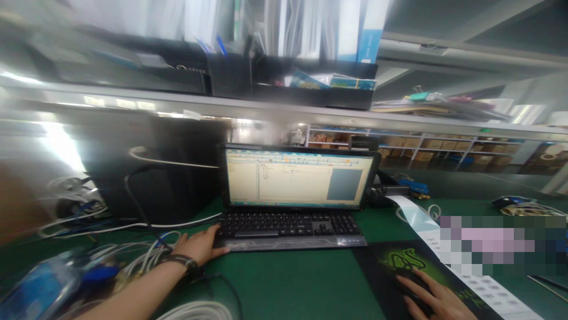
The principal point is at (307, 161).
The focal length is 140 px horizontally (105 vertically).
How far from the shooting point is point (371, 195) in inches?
22.96

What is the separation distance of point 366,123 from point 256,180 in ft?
1.22

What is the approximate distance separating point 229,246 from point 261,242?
78mm

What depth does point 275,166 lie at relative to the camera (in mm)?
398

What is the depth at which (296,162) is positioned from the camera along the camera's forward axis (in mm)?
400

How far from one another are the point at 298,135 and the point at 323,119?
71.8cm

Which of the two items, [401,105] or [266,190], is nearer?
[401,105]

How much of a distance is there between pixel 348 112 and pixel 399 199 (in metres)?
0.51

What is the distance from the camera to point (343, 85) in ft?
0.94

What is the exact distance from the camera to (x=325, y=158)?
0.40m

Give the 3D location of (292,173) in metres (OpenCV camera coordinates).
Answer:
(-0.043, 0.047, 0.409)

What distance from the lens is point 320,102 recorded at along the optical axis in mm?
316

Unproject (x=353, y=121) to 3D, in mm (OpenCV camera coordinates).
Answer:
(117, -134, 358)

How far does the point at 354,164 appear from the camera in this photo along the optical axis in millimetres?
410

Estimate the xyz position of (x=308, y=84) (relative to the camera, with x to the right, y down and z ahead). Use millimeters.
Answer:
(2, -211, 293)

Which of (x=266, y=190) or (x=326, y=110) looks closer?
(x=326, y=110)

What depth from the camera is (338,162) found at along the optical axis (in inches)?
15.99

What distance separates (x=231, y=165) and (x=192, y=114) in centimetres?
17.8

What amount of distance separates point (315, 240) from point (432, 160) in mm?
8086

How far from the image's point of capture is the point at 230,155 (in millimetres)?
379
